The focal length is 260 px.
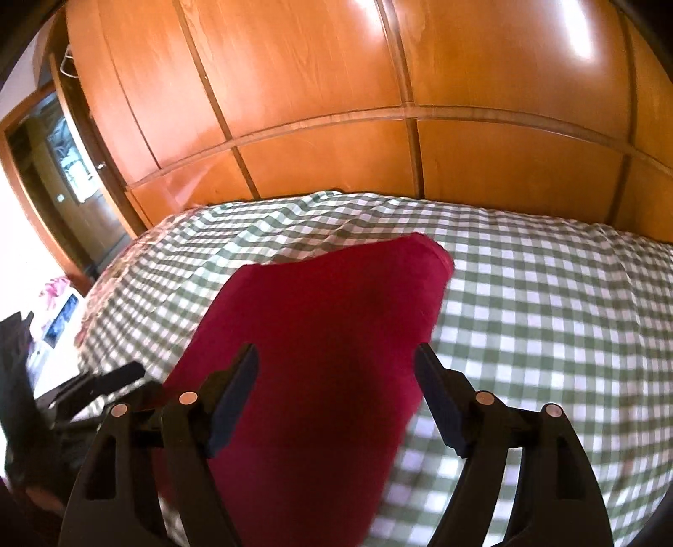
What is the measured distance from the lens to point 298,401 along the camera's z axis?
0.568 ft

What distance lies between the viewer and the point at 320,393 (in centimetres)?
17.4

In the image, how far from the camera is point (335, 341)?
20.2 centimetres

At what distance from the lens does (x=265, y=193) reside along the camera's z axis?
1.865ft

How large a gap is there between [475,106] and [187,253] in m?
0.577

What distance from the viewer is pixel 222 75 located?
349 mm

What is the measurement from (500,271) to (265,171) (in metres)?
0.488

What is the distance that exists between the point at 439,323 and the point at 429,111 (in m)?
0.298

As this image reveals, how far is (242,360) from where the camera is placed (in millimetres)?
100

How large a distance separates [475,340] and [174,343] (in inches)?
14.80

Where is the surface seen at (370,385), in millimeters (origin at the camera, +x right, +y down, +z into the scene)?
(24, 75, 173)

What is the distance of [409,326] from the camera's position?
0.675ft

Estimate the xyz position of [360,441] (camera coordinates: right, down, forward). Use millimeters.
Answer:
(16, 105, 147)

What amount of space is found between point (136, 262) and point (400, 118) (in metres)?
0.671

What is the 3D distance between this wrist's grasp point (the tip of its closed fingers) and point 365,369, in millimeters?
63

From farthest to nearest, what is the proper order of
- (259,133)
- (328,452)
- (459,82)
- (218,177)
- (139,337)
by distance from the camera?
1. (218,177)
2. (259,133)
3. (139,337)
4. (459,82)
5. (328,452)

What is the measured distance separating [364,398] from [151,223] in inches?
46.96

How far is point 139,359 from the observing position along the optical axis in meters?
0.309

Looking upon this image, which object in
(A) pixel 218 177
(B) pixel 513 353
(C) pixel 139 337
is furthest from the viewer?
(A) pixel 218 177

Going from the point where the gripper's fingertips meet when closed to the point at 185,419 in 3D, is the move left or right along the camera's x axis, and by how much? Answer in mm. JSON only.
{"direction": "left", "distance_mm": 47}

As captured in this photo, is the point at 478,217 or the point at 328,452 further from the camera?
the point at 478,217

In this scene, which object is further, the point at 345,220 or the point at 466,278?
the point at 345,220

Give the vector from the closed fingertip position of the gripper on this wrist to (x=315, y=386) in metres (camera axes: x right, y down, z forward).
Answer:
(-0.016, 0.041, 0.049)

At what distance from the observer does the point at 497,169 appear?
12.66 inches

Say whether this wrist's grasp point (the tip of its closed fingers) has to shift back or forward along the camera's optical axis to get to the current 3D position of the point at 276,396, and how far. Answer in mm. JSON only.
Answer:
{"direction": "forward", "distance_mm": 49}

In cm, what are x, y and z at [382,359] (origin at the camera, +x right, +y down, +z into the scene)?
(3.5, 5.9, 18.6)

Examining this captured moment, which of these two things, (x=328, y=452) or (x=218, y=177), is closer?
(x=328, y=452)
